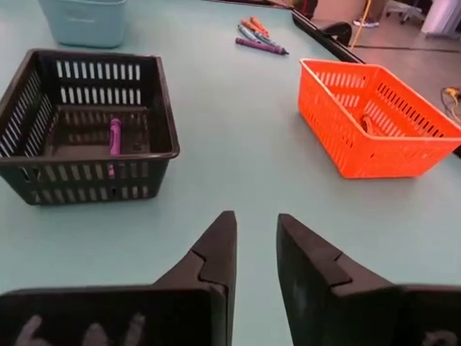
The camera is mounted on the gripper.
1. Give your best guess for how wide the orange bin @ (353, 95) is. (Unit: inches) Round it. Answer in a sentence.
I'd put it at 6 inches.
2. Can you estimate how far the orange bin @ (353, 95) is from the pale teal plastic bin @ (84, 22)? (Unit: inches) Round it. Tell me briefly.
Just about 14 inches.
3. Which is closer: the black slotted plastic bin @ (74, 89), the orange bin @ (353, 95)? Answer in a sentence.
Pretty sure it's the black slotted plastic bin.
